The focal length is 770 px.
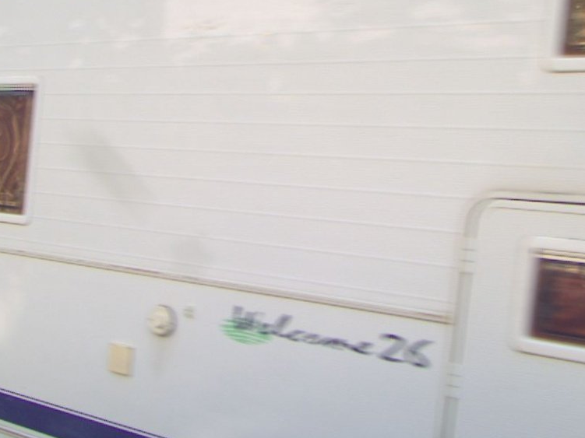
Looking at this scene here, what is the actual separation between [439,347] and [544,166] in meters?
0.61

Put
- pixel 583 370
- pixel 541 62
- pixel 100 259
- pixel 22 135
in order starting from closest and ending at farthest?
pixel 583 370, pixel 541 62, pixel 100 259, pixel 22 135

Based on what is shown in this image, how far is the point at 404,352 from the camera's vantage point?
2413mm

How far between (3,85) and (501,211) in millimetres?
2323

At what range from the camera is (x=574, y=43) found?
2.25 meters

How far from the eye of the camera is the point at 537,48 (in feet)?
7.57

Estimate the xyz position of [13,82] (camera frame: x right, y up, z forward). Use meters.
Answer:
(-1.25, 0.59, 3.46)

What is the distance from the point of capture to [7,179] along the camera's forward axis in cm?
346

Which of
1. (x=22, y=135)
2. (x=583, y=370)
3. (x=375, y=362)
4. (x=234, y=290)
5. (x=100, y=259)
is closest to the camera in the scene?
(x=583, y=370)

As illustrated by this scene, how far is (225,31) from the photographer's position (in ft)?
9.47

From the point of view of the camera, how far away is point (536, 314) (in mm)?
2245

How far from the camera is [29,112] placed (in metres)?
3.38

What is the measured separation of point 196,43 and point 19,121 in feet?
3.32

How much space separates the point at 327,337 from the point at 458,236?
1.83ft

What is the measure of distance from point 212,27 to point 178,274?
2.94 ft

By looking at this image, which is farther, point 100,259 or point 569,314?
point 100,259

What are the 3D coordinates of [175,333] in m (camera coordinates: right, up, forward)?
(-0.44, -0.42, 2.87)

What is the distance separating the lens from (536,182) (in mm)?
2292

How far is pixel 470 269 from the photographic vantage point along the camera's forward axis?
2.35 meters

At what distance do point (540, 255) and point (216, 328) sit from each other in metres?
1.18

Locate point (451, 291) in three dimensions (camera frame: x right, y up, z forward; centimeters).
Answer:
(49, -22, 239)

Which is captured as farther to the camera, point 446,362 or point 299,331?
point 299,331

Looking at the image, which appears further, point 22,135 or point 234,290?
point 22,135
